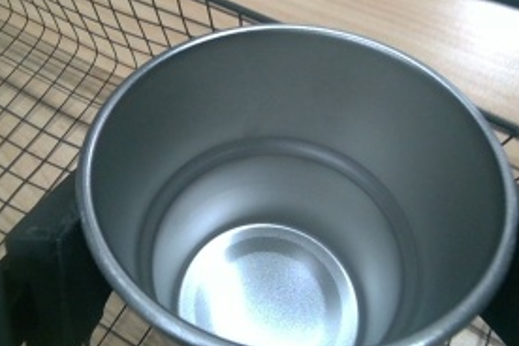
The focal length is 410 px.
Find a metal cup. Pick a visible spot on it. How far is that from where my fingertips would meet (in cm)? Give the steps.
Where the fingertips would meet: at (276, 179), depth ≈ 11.2 cm
Metal cup: at (298, 188), depth ≈ 12.5 cm
Forward = object depth - fingertip depth = 12.5 - 11.2 = 1.3 cm
Right of the fingertips ≈ 0.8 cm
Down from the fingertips ≈ 0.4 cm
Straight-line distance = sqrt(forward^2 + right^2 + down^2) = sqrt(1.3^2 + 0.8^2 + 0.4^2) = 1.6 cm
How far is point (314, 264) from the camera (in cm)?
12.7
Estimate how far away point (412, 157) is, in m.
0.095
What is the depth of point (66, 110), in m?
0.211
